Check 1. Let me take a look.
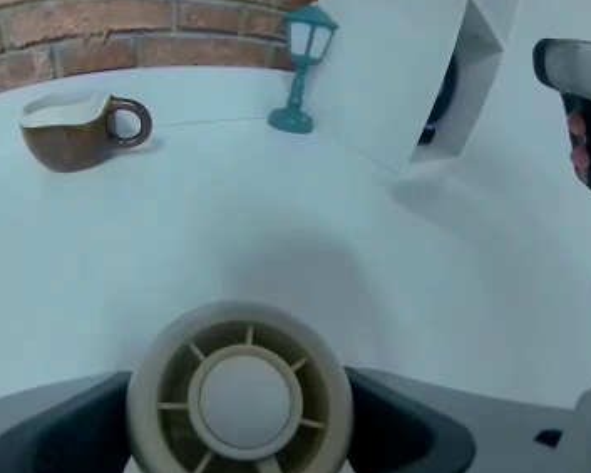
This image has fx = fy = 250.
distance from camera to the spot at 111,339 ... 110 mm
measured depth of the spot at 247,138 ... 337 mm
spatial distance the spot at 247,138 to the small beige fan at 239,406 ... 333 mm
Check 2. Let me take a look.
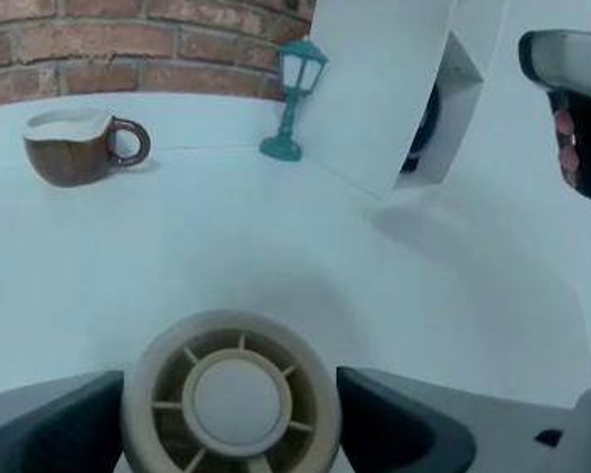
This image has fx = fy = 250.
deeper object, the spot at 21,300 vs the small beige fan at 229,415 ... the spot at 21,300
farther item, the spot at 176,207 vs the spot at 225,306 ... the spot at 176,207
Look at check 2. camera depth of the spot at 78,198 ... 196 mm
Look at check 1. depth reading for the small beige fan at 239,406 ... 69 mm
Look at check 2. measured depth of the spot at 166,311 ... 144 mm
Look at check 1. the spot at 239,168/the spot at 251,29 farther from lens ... the spot at 251,29
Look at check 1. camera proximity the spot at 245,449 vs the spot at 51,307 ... the spot at 245,449
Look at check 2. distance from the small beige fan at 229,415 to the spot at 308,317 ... 117 mm
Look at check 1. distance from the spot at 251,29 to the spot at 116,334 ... 528 mm
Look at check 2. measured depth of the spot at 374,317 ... 201 mm
